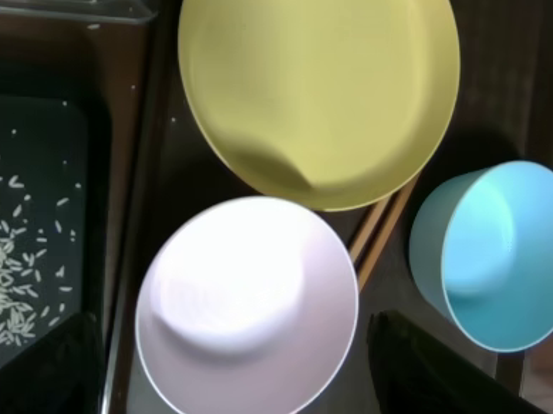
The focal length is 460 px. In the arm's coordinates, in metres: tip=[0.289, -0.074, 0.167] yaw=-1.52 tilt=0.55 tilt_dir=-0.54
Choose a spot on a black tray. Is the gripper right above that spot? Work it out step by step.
Black tray: at (40, 390)
Going straight down, the gripper lands at: (131, 229)
Offset right in the image ≈ -0.035 m
Offset up in the image ≈ 0.001 m
Image right, in the arm's axes = (cos(yaw), sin(yaw)) = (cos(-1.52), sin(-1.52)) = (0.051, -0.999)
Image up, in the arm's axes = (-sin(yaw), cos(yaw)) = (0.999, 0.051)
Move = offset right · image right + offset up · image up = -0.035 · (0.051, -0.999) + 0.001 · (0.999, 0.051) = (-0.001, 0.035) m
Target = tip + move = (0.289, -0.074) + (-0.001, 0.035) = (0.288, -0.039) m
Distance to move = √((-0.001)² + 0.035²) = 0.035 m
Lined up (within 0.02 m)? 0.035 ≥ 0.02, so no
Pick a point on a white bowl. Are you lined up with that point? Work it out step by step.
White bowl: at (246, 319)
Going straight down, the gripper lands at: (131, 229)
Offset right in the image ≈ 0.068 m
Offset up in the image ≈ -0.057 m
Image right, in the arm's axes = (cos(yaw), sin(yaw)) = (cos(-1.52), sin(-1.52)) = (0.051, -0.999)
Image up, in the arm's axes = (-sin(yaw), cos(yaw)) = (0.999, 0.051)
Move = offset right · image right + offset up · image up = 0.068 · (0.051, -0.999) + (-0.057) · (0.999, 0.051) = (-0.053, -0.071) m
Target = tip + move = (0.289, -0.074) + (-0.053, -0.071) = (0.236, -0.145) m
Distance to move = √((-0.053)² + (-0.071)²) = 0.089 m
Lined up (within 0.02 m)? 0.089 ≥ 0.02, so no
